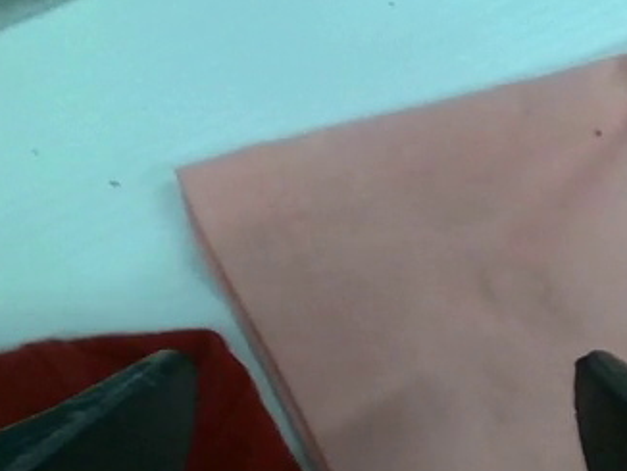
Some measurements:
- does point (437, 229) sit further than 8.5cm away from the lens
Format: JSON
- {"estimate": true}
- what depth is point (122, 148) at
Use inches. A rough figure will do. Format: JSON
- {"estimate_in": 8}
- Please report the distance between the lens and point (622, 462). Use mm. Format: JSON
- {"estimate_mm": 112}
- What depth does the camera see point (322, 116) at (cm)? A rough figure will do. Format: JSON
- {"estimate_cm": 21}
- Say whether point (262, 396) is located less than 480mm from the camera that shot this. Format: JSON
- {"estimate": true}
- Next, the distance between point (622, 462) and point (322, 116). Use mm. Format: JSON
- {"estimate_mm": 124}
